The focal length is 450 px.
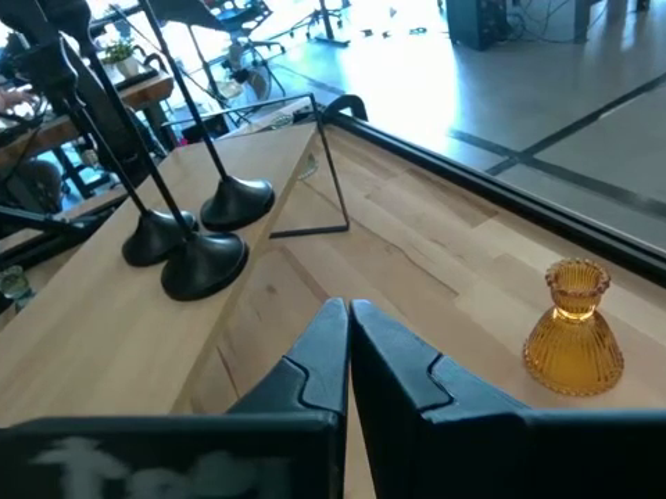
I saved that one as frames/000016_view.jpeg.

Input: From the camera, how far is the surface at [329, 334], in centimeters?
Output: Roughly 8 centimetres
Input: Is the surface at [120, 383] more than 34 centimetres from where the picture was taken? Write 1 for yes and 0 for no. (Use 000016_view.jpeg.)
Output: 0
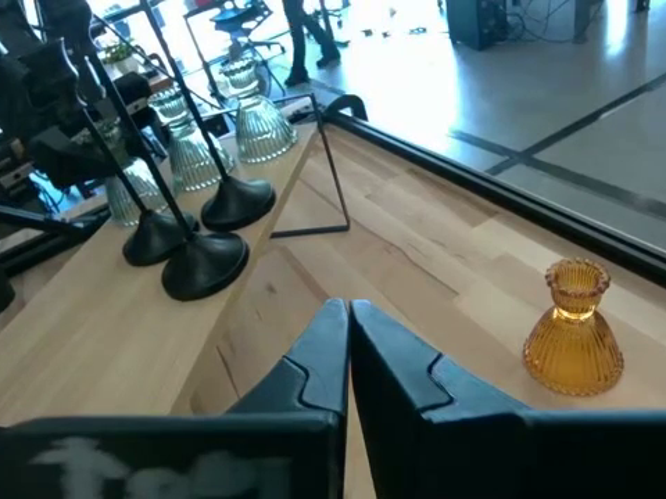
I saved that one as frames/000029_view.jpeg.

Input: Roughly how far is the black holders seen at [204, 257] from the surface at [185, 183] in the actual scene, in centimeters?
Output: Roughly 17 centimetres
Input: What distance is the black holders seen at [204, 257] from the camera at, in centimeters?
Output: Roughly 32 centimetres
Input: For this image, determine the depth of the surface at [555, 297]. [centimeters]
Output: Roughly 32 centimetres
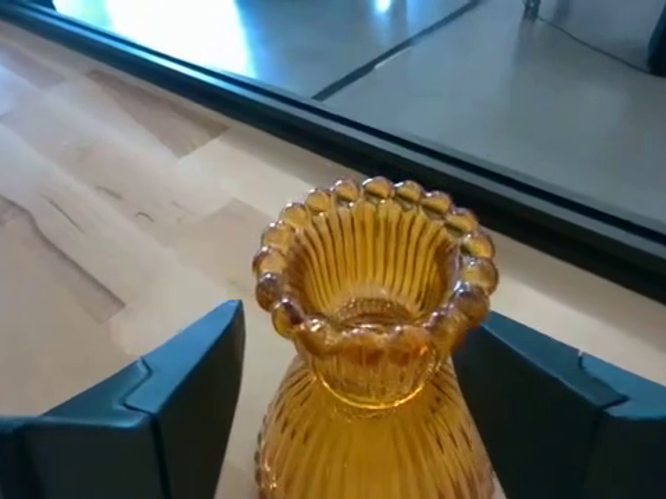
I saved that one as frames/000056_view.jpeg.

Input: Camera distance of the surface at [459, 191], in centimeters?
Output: Roughly 21 centimetres
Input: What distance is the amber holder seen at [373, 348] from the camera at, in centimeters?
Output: Roughly 6 centimetres
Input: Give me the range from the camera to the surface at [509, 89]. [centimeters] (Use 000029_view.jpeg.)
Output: Roughly 273 centimetres
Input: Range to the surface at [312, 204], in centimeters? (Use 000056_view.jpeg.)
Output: Roughly 8 centimetres
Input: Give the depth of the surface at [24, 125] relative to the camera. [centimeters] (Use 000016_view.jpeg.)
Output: Roughly 162 centimetres
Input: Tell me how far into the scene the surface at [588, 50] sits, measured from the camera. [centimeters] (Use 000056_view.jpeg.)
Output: Roughly 220 centimetres
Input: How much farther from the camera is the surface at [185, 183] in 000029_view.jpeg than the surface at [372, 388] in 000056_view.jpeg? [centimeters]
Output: 38 centimetres
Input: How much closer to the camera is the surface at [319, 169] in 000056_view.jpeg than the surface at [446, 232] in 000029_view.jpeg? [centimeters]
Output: 29 centimetres
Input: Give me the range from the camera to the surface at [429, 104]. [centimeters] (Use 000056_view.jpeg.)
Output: Roughly 194 centimetres
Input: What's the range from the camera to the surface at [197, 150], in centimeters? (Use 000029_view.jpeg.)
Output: Roughly 45 centimetres
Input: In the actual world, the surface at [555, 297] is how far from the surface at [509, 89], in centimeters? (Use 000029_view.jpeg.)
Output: Roughly 276 centimetres
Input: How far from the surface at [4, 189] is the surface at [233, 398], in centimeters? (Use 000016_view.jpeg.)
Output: Roughly 164 centimetres
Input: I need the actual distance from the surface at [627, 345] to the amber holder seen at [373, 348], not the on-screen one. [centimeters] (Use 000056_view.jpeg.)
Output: Roughly 14 centimetres
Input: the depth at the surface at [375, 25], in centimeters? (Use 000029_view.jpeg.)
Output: Roughly 423 centimetres
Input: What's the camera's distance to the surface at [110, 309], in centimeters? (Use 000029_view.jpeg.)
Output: Roughly 33 centimetres
